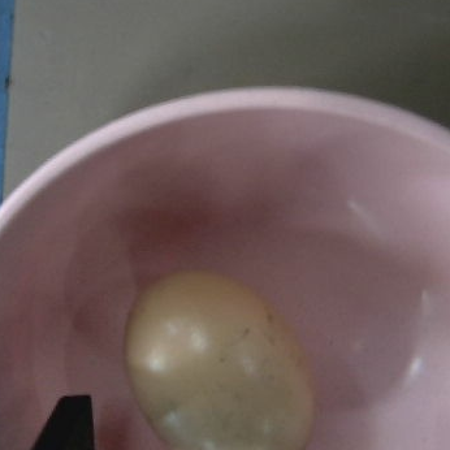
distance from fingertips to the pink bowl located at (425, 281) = 0.052 m
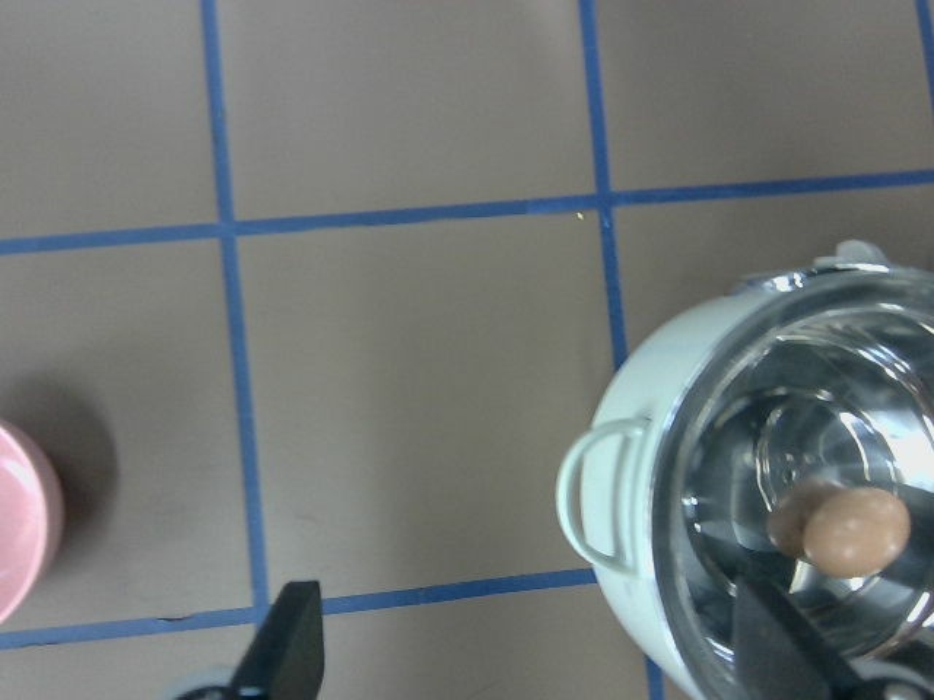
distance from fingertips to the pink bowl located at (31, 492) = 0.365 m
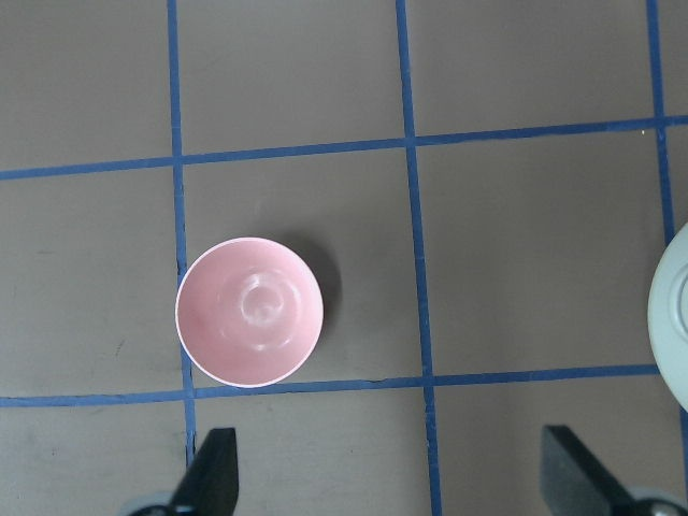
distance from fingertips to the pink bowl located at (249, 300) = 0.353 m
